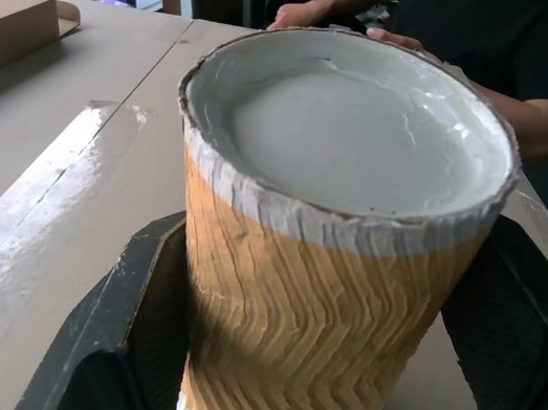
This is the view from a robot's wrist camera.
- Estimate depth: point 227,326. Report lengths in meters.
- Somewhere near 0.068 meters.
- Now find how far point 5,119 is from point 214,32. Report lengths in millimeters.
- Close to 289 millimeters.
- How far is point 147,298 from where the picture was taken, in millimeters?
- The depth is 63 millimeters.
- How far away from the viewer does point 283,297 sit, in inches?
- Estimated at 2.4 inches.
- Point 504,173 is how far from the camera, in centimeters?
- It's about 6.6 centimeters away.
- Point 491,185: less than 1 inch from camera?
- No.
